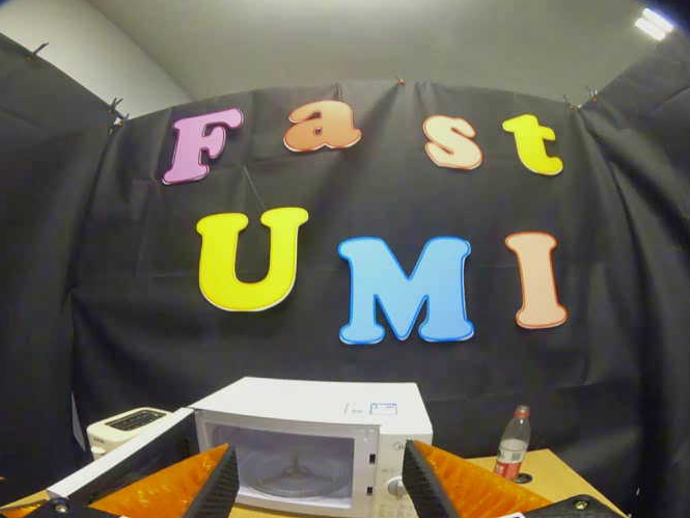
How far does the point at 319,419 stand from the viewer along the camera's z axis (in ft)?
1.507

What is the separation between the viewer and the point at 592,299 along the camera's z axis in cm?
78.0

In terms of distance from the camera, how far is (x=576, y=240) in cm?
83.7

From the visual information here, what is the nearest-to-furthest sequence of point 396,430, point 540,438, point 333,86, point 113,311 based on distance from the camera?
point 396,430 < point 540,438 < point 113,311 < point 333,86

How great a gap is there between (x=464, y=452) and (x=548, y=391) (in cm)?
30.2

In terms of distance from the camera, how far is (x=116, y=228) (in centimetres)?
91.6

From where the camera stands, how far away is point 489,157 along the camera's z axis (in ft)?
3.058

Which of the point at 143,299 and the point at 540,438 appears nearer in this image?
the point at 540,438

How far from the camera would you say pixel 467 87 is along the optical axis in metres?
1.024

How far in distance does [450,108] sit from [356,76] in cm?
158.6

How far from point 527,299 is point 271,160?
86.1 cm

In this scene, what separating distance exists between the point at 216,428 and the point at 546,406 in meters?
0.841

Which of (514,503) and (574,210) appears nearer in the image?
(514,503)

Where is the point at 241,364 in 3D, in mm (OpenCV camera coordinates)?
(-274, 313, 806)

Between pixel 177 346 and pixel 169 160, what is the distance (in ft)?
2.270

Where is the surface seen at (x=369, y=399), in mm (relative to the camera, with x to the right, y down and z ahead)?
(53, 306, 594)

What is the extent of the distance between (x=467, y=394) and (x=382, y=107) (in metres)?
1.010

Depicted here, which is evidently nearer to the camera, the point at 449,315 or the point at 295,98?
the point at 449,315

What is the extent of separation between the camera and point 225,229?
89.7cm

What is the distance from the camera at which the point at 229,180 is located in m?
0.941

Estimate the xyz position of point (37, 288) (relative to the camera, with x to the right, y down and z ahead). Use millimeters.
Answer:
(-1000, 54, 744)

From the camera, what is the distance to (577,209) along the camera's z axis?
33.88 inches

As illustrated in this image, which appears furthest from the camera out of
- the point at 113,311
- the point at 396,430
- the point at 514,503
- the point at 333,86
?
the point at 333,86
